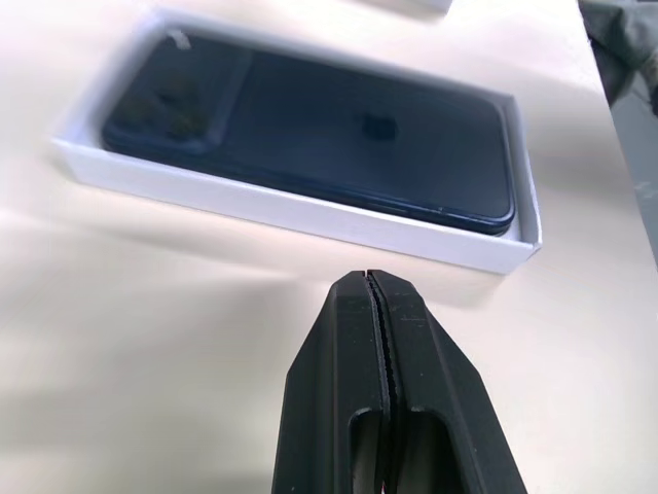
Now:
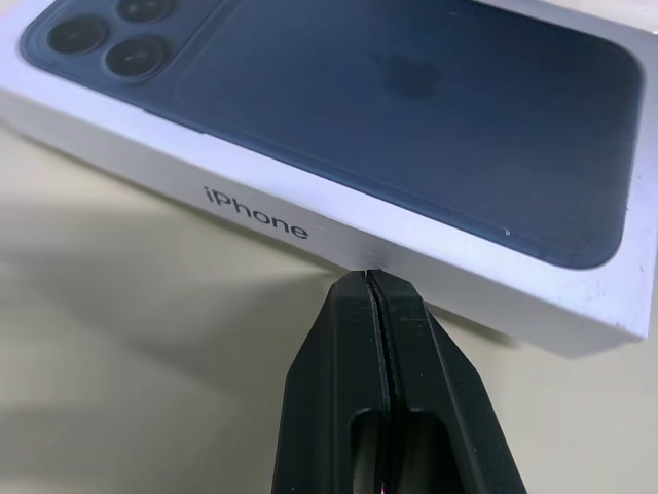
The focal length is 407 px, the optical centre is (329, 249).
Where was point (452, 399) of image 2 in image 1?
on the gripper
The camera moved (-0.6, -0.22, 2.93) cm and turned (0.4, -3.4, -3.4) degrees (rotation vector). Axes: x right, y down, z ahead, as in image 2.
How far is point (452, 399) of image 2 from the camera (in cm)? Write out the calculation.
Match in image 1: it moves with the camera, so can't triangulate
Estimated depth ≈ 5.9 cm
